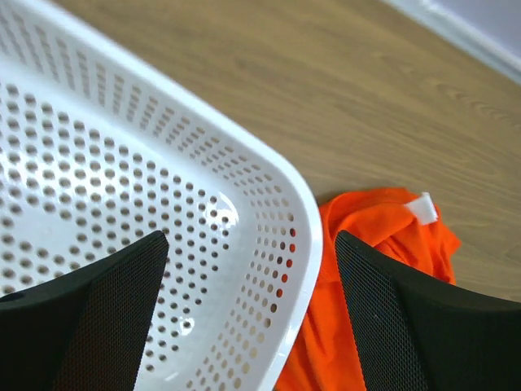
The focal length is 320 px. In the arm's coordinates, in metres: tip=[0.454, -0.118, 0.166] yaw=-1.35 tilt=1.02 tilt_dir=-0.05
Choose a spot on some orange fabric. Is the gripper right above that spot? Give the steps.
Orange fabric: pixel (322, 360)
Going straight down, the gripper lands at: (191, 229)
Error right in the image ≈ 0.115 m
Error up in the image ≈ -0.120 m
Image right, in the arm's axes = (cos(yaw), sin(yaw)) = (cos(-1.35), sin(-1.35)) = (0.219, -0.976)
Image up, in the arm's axes = (-sin(yaw), cos(yaw)) = (0.976, 0.219)
Move = error right · image right + error up · image up = 0.115 · (0.219, -0.976) + (-0.120) · (0.976, 0.219) = (-0.092, -0.139) m
New position = tip + move = (0.454, -0.118) + (-0.092, -0.139) = (0.362, -0.257) m
Length of the move = √((-0.092)² + (-0.139)²) = 0.167 m
Lined up (within 0.02 m)? 0.167 ≥ 0.02, so no
